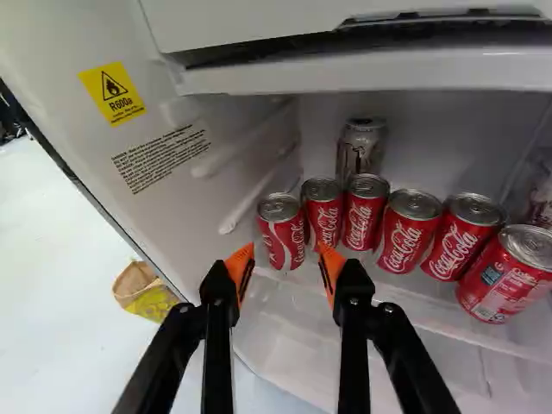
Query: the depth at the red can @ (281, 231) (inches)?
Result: 9.5 inches
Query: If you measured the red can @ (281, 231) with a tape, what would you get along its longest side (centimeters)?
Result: 10.9 centimeters
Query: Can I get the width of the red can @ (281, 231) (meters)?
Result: 0.052 meters
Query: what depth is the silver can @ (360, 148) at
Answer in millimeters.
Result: 286 millimeters
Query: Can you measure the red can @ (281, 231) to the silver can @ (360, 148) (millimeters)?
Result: 163 millimeters
